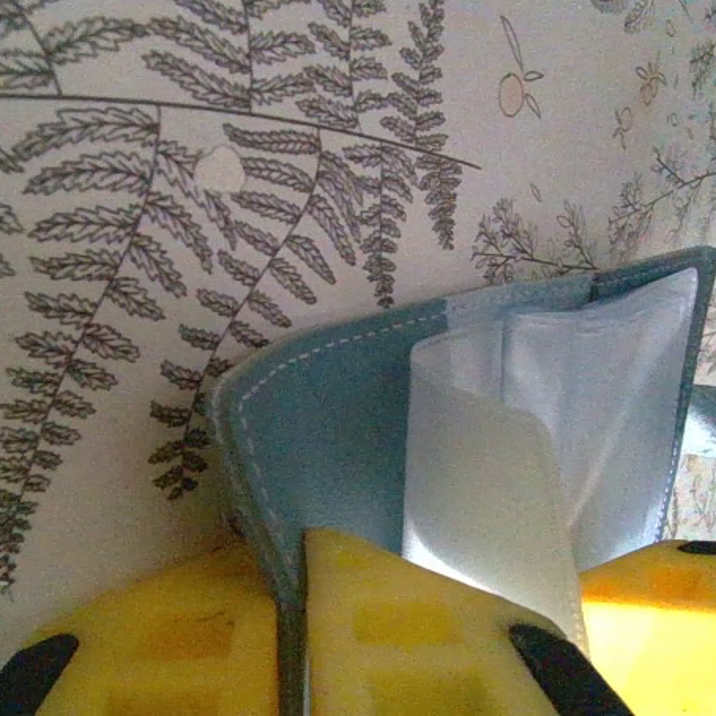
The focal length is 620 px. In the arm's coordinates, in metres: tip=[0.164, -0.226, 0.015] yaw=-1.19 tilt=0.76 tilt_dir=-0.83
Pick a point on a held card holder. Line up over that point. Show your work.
Held card holder: pixel (354, 417)
Going straight down, the gripper lands at: (279, 555)
Gap right in the image: about 0.011 m
Gap up in the image: about 0.022 m
Image right, in the arm's axes = (cos(yaw), sin(yaw)) = (cos(-1.19), sin(-1.19)) = (0.372, -0.928)
Image up, in the arm's axes = (-sin(yaw), cos(yaw)) = (0.928, 0.372)
Move = gap right * image right + gap up * image up = 0.011 * (0.372, -0.928) + 0.022 * (0.928, 0.372) = (0.025, -0.002) m
Goal = tip + move = (0.164, -0.226) + (0.025, -0.002) = (0.189, -0.228) m
Distance to move = sqrt(0.025^2 + (-0.002)^2) = 0.025 m
Already lined up (within 0.02 m)? 0.025 >= 0.02, so no
